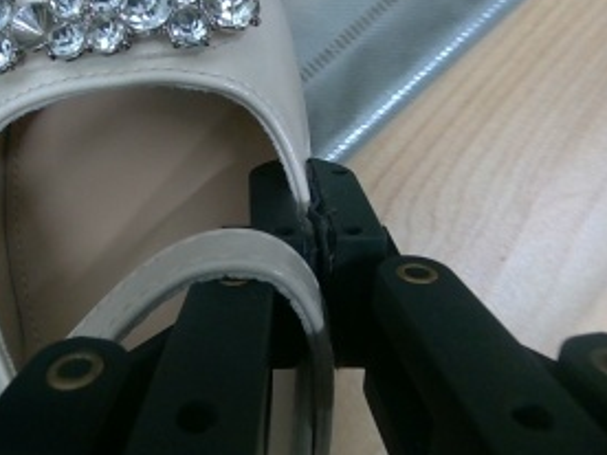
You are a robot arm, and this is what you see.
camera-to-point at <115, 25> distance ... 0.093 meters
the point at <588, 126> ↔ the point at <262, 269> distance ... 0.127 meters
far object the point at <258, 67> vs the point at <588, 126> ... the point at <588, 126>
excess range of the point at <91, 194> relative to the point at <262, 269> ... 0.069 meters
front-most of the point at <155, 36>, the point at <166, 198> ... the point at <155, 36>
